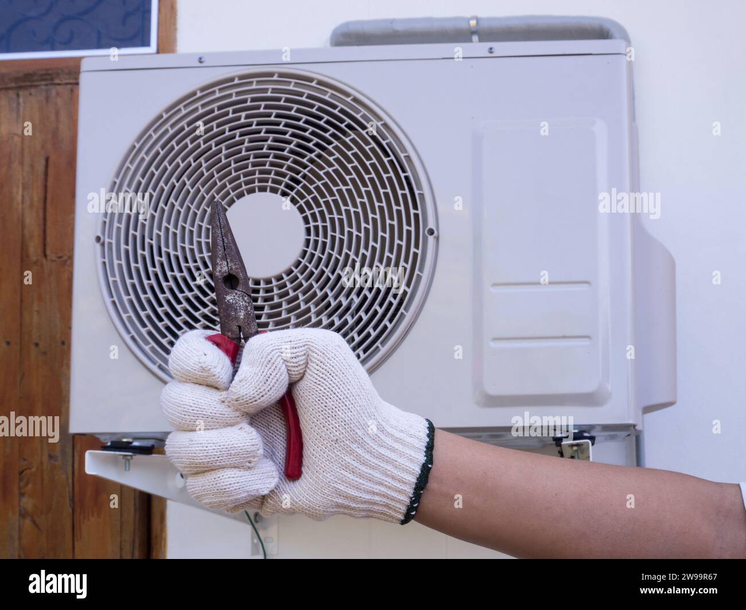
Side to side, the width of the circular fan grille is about 0.4 meters.
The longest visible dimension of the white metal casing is 0.8 meters.
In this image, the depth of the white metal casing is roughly 1.4 meters.
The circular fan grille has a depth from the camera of 1.4 meters.
